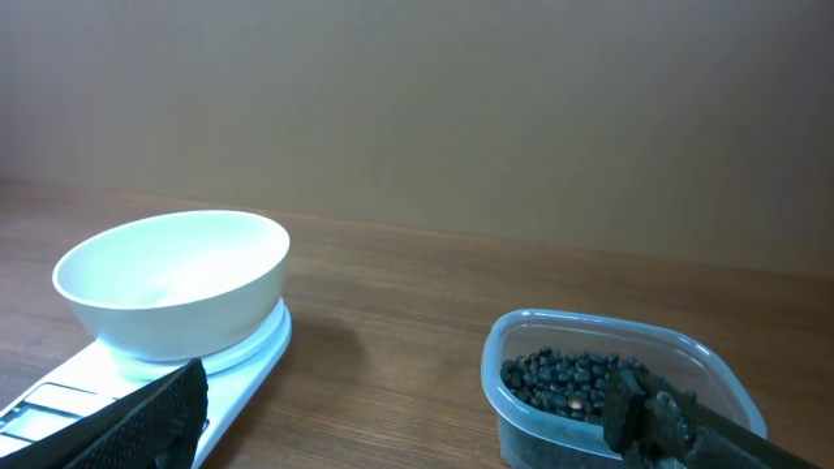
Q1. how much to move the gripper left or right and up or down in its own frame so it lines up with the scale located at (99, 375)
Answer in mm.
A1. 238 mm to the left, 158 mm down.

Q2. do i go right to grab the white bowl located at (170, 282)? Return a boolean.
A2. False

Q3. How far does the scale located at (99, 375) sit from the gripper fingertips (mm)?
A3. 332 mm.

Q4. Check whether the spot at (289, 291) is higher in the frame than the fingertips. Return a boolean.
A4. True.

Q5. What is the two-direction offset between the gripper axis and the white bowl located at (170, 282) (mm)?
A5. 229 mm to the left, 133 mm down.

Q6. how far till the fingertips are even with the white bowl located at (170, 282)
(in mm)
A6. 265 mm.

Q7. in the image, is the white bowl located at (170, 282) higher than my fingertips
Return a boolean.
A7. True.

